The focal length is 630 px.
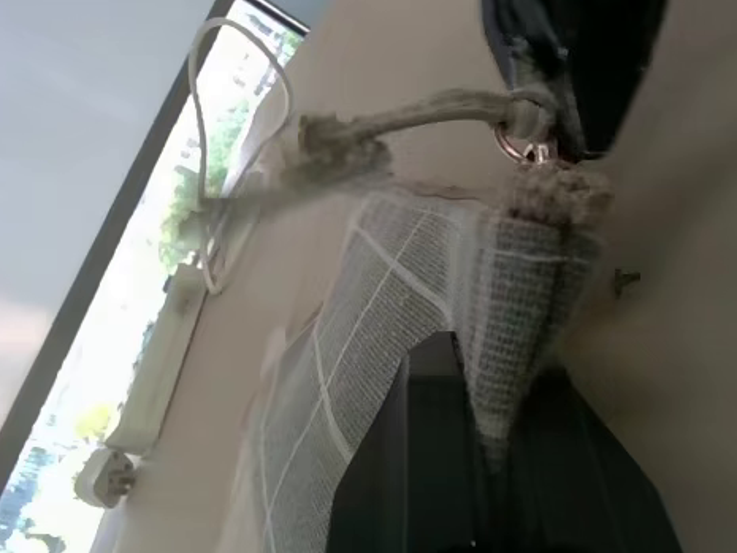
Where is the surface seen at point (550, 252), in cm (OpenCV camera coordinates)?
(1.9, -0.2, 6.4)

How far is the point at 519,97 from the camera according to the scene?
0.10 metres

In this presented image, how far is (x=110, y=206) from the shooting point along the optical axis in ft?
2.89

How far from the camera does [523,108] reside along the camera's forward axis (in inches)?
3.86

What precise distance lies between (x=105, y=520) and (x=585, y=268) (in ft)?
1.99

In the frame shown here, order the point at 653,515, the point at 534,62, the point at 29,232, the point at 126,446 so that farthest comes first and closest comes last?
1. the point at 29,232
2. the point at 126,446
3. the point at 534,62
4. the point at 653,515

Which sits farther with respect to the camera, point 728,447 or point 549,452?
point 728,447

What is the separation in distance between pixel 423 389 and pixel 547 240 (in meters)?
0.02

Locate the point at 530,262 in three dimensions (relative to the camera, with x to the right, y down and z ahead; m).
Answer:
(0.017, -0.001, 0.064)

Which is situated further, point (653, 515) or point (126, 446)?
point (126, 446)

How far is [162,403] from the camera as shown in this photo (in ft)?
1.74

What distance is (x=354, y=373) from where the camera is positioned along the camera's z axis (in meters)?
0.14

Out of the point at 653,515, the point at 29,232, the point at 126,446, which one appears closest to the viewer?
the point at 653,515

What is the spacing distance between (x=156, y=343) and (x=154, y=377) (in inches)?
1.30

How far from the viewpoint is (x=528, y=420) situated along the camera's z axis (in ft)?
0.21

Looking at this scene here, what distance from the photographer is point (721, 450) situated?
96 millimetres

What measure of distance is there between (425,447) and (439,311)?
5.7 centimetres

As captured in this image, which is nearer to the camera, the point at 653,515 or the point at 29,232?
the point at 653,515

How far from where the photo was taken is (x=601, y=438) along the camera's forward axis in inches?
2.51

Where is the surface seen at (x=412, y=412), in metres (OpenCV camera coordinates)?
(0.005, 0.015, 0.066)

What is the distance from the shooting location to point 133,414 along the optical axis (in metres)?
0.52

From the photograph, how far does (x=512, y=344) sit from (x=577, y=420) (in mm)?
11

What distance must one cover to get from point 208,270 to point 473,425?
568 millimetres
